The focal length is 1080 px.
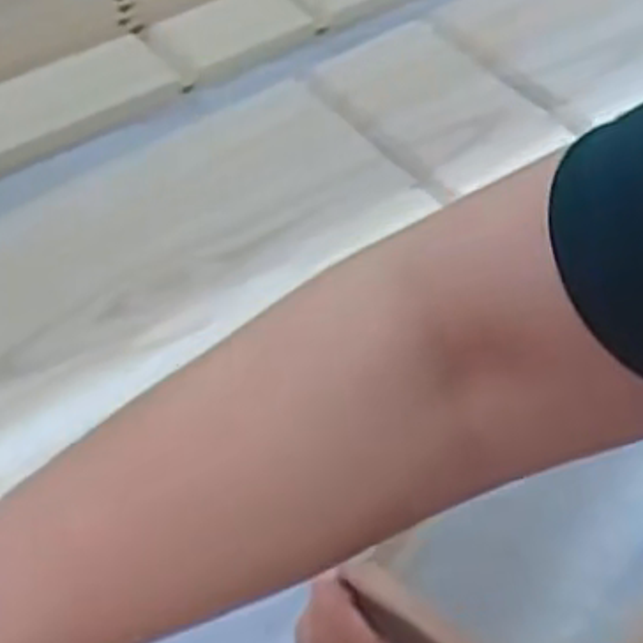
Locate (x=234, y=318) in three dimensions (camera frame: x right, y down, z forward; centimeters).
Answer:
(-4.2, -0.2, 52.6)

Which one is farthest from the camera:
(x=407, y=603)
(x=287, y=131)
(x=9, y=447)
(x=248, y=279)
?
(x=287, y=131)

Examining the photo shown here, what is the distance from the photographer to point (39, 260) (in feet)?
1.809

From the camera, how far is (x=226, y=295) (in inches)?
20.91

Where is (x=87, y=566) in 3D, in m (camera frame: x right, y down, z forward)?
(-0.065, 0.068, 0.309)

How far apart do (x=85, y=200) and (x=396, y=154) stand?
0.564 ft

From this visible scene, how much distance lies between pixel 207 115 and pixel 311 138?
65 millimetres

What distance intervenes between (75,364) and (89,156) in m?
0.147

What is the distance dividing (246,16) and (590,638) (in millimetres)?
422

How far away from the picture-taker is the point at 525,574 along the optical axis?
435 millimetres

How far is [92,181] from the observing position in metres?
0.585

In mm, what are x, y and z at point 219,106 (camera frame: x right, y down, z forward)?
(-60, -126, 628)

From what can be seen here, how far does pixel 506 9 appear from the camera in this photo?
68.2 cm

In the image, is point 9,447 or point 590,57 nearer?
point 9,447

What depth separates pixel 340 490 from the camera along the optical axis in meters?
0.306

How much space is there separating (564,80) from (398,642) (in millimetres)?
378

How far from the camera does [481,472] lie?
1.011 feet

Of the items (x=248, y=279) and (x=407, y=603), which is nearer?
(x=407, y=603)

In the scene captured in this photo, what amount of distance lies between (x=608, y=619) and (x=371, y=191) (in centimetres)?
25.4

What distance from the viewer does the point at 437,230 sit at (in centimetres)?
29.4

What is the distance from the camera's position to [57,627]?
1.030ft

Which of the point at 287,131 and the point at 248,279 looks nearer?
the point at 248,279

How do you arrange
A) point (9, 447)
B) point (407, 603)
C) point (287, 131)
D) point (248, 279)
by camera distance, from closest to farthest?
point (407, 603), point (9, 447), point (248, 279), point (287, 131)
